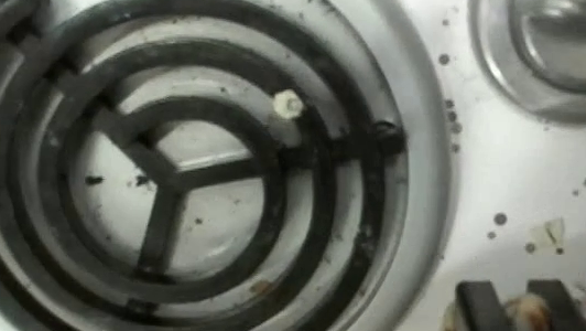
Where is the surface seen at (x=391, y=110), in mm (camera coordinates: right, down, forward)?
(22, -12, 183)

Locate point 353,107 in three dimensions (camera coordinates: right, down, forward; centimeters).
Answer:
(1.3, -1.3, 18.0)

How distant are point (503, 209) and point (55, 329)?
11.6 centimetres

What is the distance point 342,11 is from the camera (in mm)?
179

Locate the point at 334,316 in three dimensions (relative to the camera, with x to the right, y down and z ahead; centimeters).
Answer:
(1.0, 3.7, 19.5)

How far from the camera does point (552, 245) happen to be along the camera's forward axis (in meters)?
0.192

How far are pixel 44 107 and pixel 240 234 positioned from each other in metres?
0.053

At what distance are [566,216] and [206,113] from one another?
0.089 meters

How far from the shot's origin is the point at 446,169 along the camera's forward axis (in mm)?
185

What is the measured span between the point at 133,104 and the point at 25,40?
0.087 feet

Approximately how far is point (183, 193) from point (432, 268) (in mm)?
63

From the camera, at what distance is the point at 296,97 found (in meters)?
0.179

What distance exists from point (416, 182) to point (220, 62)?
0.051 meters

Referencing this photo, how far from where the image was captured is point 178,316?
203mm

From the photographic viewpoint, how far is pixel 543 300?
0.151 m

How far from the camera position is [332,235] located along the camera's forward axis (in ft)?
0.633

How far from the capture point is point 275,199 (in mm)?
188

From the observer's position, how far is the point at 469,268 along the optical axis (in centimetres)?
19.7
